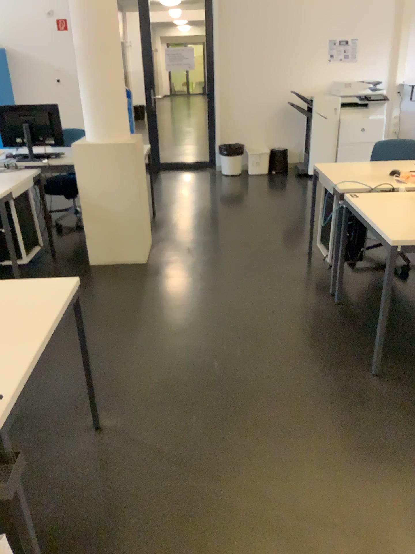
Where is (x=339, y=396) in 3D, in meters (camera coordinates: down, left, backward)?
(0.59, -0.63, -2.20)

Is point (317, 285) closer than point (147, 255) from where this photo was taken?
Yes

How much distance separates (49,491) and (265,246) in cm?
274

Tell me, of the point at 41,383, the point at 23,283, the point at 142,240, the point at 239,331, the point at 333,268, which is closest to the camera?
the point at 23,283

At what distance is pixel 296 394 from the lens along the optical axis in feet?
7.30

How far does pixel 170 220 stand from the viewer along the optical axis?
477 centimetres

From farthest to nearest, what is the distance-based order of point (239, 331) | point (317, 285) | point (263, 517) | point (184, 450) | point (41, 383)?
point (317, 285), point (239, 331), point (41, 383), point (184, 450), point (263, 517)

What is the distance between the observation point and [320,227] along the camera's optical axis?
3477 millimetres

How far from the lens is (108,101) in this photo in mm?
3371

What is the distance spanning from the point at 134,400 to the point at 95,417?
0.20m

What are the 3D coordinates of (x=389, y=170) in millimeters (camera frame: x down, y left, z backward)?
(-695, -1270, -3227)

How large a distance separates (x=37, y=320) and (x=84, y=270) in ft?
7.38

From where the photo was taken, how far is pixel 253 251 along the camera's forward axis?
395 centimetres

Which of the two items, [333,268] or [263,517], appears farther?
[333,268]

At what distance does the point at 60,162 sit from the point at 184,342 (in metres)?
2.42

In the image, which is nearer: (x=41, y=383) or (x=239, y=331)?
(x=41, y=383)

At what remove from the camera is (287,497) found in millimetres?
1696

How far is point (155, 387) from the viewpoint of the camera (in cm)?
231

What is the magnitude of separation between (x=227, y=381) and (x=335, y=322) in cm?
87

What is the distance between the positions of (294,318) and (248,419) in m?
0.96

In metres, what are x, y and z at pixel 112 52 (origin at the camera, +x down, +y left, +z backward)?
(-1.53, 0.66, -3.24)

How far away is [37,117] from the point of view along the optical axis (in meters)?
4.03

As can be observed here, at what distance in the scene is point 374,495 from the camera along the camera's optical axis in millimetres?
1693
